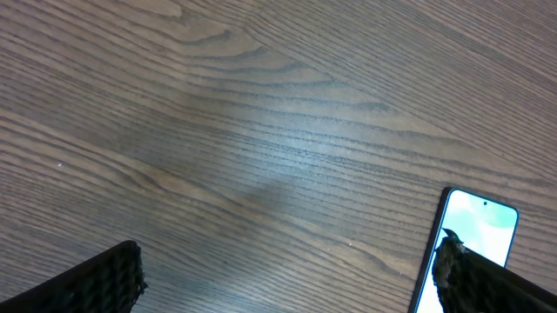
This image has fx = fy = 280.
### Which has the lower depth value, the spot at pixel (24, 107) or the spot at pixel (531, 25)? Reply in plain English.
The spot at pixel (24, 107) is closest.

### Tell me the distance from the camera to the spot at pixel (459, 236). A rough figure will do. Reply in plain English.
Around 248 mm.

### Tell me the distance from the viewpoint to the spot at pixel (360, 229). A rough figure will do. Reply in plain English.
Maybe 241 mm.

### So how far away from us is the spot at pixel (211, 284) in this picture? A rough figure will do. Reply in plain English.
I'd estimate 221 mm.

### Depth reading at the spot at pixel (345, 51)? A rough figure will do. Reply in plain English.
Maybe 241 mm.

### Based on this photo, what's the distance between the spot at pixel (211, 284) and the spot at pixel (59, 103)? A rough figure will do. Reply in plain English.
It comes to 177 mm.

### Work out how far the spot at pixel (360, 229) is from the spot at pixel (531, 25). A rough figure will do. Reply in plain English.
It's about 260 mm.

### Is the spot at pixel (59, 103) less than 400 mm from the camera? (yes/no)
yes

